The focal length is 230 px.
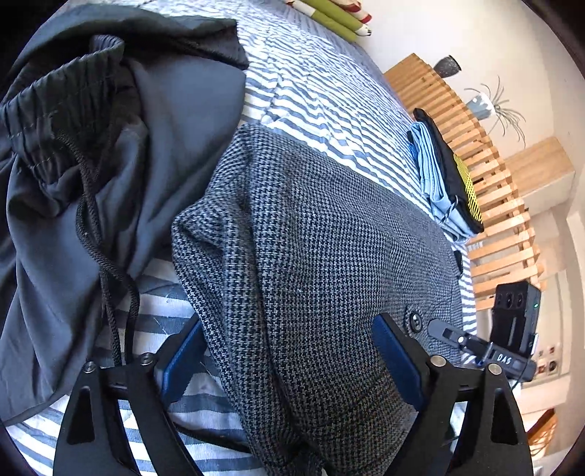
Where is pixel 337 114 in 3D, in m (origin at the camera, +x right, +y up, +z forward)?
(0.076, 0.224, 0.328)

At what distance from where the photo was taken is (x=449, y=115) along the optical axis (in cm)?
70.0

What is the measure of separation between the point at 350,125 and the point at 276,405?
1.303ft

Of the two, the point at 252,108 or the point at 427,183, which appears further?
the point at 427,183

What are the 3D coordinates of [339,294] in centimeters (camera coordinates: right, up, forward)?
(2.5, -2.6, 11.8)

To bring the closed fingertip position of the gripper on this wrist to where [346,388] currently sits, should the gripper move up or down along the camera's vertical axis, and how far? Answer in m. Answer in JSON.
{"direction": "down", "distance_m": 0.040}

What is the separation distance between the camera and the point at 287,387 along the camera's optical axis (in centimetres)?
8.4

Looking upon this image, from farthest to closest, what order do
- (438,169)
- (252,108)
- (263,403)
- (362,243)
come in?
1. (438,169)
2. (252,108)
3. (362,243)
4. (263,403)

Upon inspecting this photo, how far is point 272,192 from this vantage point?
0.109 meters

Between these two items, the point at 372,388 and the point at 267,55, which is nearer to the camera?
the point at 372,388

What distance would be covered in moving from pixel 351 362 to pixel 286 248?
71 millimetres

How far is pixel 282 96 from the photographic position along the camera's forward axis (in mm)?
251

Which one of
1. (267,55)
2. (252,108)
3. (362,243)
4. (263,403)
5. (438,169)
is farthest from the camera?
(438,169)

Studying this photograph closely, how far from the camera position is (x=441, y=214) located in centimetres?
42.3

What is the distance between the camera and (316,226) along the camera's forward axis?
0.398ft

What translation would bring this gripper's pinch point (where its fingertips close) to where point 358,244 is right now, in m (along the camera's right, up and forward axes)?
(0.042, 0.036, 0.008)

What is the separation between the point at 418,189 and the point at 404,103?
89.3cm

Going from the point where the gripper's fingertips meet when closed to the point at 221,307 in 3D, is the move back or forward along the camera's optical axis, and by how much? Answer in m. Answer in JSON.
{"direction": "back", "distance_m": 0.038}

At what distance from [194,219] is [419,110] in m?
0.667

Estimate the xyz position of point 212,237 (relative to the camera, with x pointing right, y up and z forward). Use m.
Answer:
(-0.037, 0.004, 0.096)

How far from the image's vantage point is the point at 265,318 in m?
0.090

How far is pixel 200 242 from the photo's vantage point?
98 millimetres

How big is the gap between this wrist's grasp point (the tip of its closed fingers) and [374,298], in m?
0.052

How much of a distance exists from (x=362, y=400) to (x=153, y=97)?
0.224 metres

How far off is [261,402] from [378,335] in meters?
0.064

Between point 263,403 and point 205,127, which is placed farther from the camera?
point 205,127

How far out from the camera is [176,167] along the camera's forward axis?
10.9cm
